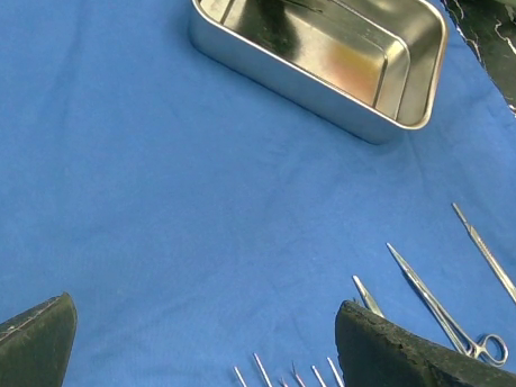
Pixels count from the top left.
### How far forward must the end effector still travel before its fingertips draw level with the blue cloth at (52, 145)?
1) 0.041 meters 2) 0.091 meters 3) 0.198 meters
3

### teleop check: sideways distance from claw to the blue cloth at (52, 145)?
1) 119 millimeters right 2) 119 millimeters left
2

